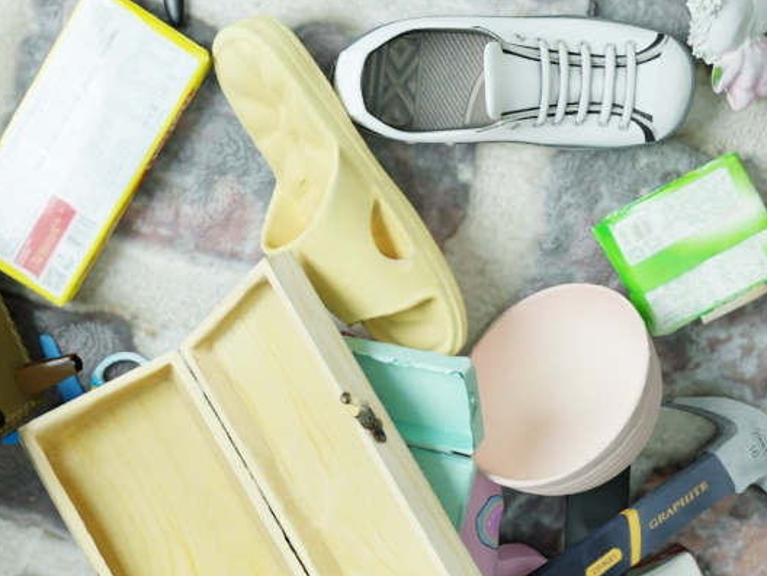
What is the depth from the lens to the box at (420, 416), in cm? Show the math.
Opposite edges: (345, 335), (460, 529)
Physical size across the line of sight ≈ 15.4 cm
Apparent size = √((460 - 345)² + (529 - 335)²) = 226 px
Focal length ≈ 1330 px
Distance = focal length × physical size / apparent size = 1330 × 15.4 / 226 = 90.6 cm
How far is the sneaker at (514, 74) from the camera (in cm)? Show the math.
Opposite edges: (334, 74), (693, 86)
Physical size across the line of sight ≈ 23.6 cm
Apparent size = √((693 - 334)² + (86 - 74)²) = 359 px
Distance = focal length × physical size / apparent size = 1330 × 23.6 / 359 = 87.4 cm
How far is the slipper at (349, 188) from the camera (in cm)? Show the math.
Opposite edges: (224, 27), (443, 353)
Physical size across the line of sight ≈ 26.1 cm
Apparent size = √((443 - 224)² + (353 - 27)²) = 393 px
Distance = focal length × physical size / apparent size = 1330 × 26.1 / 393 = 88.3 cm
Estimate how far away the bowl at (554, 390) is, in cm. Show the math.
Opposite edges: (562, 284), (562, 496)
Physical size across the line of sight ≈ 14.6 cm
Apparent size = 496 - 284 = 212 px
Distance = focal length × physical size / apparent size = 1330 × 14.6 / 212 = 91.6 cm
